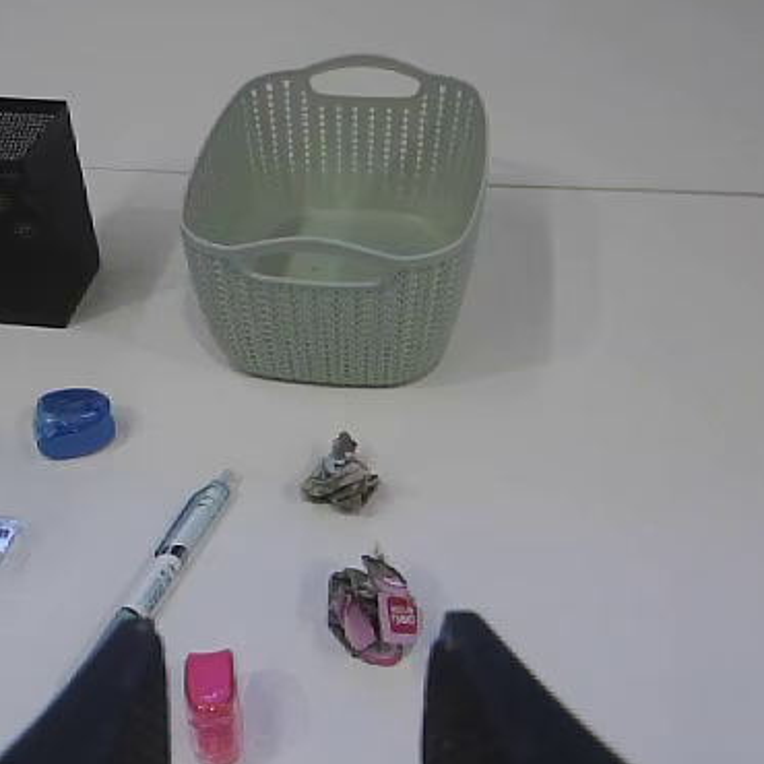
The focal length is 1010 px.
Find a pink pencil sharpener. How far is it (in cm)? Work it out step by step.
Location: (209, 672)
Edges: (190, 713), (239, 706)
Size in the image = √((239 − 190)² + (713 − 706)²) = 49 px
Real size ≈ 1.8 cm
Depth = focal length × real size ÷ size in the image = 1010 × 1.8 ÷ 49 = 37.1 cm
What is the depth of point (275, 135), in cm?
65.0
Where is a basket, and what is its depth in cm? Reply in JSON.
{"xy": [333, 207], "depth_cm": 68.1}
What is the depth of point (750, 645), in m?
0.420
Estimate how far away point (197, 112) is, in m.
0.809
